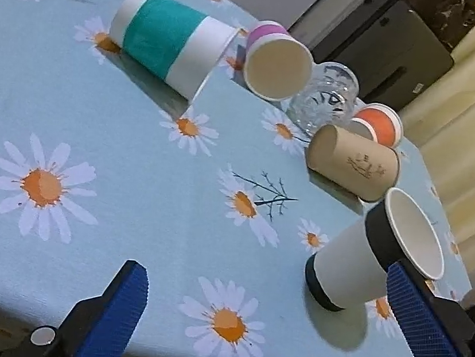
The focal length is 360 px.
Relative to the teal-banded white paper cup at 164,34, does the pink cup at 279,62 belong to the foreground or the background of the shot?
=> The background
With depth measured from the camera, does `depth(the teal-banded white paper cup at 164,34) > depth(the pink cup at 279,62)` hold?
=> No
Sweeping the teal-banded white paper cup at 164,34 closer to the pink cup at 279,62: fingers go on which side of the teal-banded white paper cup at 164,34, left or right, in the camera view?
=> Left
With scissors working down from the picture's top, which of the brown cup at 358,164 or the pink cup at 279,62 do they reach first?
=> The pink cup
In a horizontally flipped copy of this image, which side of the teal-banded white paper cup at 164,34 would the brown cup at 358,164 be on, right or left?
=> Left
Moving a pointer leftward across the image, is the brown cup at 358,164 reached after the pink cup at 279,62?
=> No
